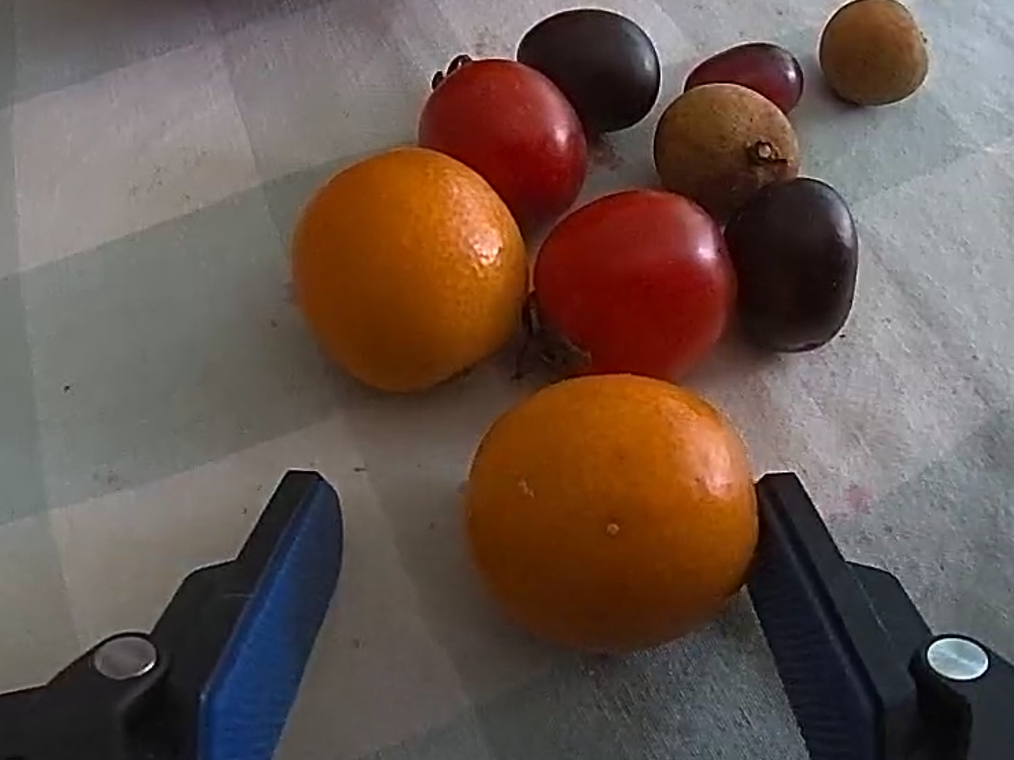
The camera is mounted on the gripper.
If a push sent the fruit at (409, 260) sliding toward the orange at (614, 489), which direction would it head from the camera's viewpoint, left or right? Answer: Right
Reading the image from right to left, which do you come to first, the orange at (614, 489) or the fruit at (409, 260)? Answer: The orange
